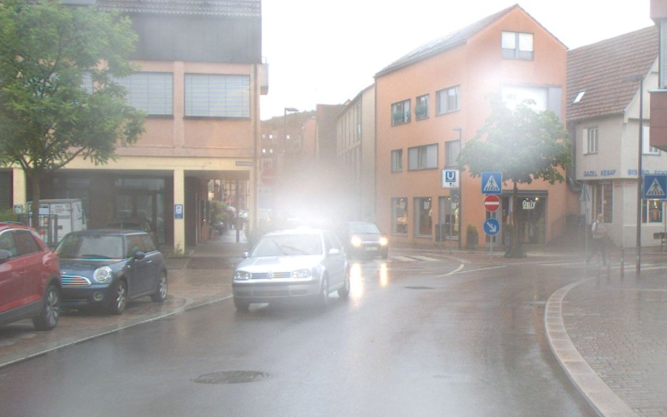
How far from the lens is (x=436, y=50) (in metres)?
53.0

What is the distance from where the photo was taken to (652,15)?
70.4 ft

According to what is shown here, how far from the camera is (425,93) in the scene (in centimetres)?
5448

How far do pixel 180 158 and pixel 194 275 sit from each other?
275 inches

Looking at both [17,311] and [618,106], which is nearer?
[17,311]

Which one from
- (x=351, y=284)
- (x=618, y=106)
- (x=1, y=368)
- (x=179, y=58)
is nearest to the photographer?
(x=1, y=368)

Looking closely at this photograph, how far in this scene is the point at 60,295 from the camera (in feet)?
48.7

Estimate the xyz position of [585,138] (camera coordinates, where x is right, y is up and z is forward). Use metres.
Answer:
(13.72, 3.66, 50.05)

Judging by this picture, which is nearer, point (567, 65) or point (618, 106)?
point (618, 106)

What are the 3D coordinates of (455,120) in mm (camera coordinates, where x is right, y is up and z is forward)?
(6579, 4554, 50330)

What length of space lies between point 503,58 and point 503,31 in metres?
1.39

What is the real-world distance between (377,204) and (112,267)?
46244 millimetres

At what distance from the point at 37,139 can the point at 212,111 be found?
15262 millimetres

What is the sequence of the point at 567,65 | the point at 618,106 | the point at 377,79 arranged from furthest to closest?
1. the point at 377,79
2. the point at 567,65
3. the point at 618,106

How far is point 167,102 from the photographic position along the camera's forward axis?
114ft

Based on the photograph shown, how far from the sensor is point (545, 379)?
9721 millimetres

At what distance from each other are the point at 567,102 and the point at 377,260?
23247 millimetres

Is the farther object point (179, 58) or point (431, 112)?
point (431, 112)

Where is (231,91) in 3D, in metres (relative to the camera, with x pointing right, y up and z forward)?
(-3.74, 4.09, 35.08)

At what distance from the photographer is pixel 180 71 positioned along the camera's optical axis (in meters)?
34.8

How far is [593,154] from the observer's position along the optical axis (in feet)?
163

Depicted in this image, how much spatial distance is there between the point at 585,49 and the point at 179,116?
3110 cm

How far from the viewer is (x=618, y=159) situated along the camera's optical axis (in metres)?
47.1
